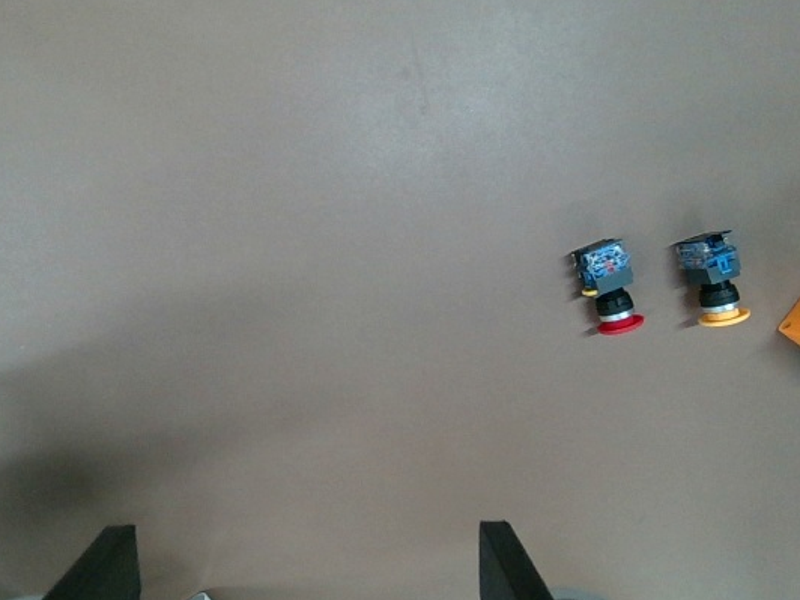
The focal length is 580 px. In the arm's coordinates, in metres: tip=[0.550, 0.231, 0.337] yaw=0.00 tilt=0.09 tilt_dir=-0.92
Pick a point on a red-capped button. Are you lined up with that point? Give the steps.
Red-capped button: pixel (609, 295)
Spot straight below the gripper: (308, 320)
Error right in the picture ≈ 0.256 m
Error up in the picture ≈ 0.017 m
Picture right, in the arm's axes = (cos(yaw), sin(yaw)) = (cos(0.00), sin(0.00)) = (1.000, 0.000)
Picture up, in the arm's axes = (-sin(yaw), cos(yaw)) = (0.000, 1.000)
Move = error right · picture right + error up · picture up = 0.256 · (1.000, 0.000) + 0.017 · (0.000, 1.000) = (0.256, 0.017) m
Goal = tip + move = (0.550, 0.231) + (0.256, 0.017) = (0.806, 0.248) m
Distance to move = √(0.256² + 0.017²) = 0.257 m
Lined up (within 0.02 m)? 0.257 ≥ 0.02, so no
